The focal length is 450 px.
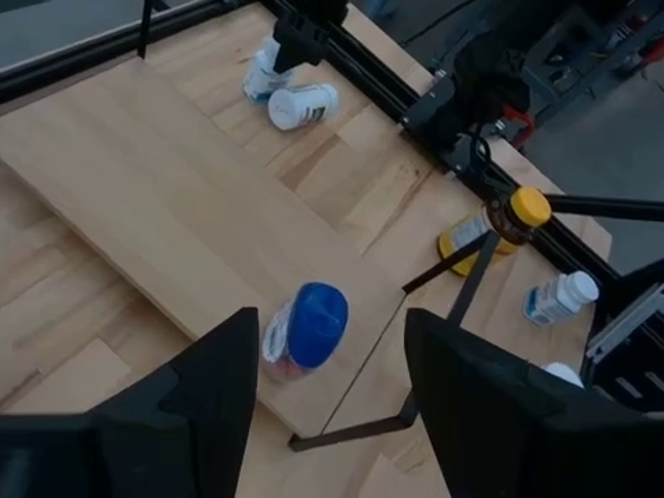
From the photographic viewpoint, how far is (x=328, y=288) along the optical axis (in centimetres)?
34.7

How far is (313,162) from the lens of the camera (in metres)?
0.597

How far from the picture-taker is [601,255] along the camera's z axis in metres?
0.816

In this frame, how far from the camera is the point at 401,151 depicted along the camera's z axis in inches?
27.28

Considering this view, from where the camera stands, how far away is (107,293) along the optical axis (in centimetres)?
39.8

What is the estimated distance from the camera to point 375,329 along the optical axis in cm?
46.1

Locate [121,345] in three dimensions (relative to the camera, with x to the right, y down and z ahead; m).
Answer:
(-0.188, 0.086, 0.384)

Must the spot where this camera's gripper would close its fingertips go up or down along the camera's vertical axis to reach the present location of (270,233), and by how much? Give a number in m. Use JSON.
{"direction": "up", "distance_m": 0.036}

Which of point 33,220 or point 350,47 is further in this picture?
point 350,47

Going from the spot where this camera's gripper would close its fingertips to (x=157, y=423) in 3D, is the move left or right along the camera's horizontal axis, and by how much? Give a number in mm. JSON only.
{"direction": "left", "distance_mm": 23}

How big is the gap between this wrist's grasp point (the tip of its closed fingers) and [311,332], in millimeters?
219

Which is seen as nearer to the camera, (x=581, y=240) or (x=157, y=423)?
(x=157, y=423)

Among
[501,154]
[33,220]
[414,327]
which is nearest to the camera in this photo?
[414,327]

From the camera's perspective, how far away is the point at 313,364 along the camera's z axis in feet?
1.091

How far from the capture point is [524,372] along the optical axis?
74 millimetres

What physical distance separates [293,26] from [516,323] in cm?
47.1

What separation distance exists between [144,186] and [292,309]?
197 millimetres

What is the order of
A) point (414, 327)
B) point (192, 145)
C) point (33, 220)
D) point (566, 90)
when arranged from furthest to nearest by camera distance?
1. point (566, 90)
2. point (192, 145)
3. point (33, 220)
4. point (414, 327)

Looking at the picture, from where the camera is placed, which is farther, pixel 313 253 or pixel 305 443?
pixel 313 253

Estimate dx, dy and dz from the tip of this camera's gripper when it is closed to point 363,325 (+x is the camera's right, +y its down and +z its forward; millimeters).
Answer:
(29, 57, 346)

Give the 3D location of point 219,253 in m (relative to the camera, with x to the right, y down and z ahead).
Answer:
(-0.108, 0.005, 0.420)

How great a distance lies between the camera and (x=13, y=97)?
0.438 metres

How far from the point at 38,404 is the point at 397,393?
344mm

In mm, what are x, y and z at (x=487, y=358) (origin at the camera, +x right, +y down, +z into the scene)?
(27, 19, 79)

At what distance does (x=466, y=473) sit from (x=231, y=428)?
0.137 feet

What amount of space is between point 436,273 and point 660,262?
0.426 meters

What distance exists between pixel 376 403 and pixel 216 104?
41.1 centimetres
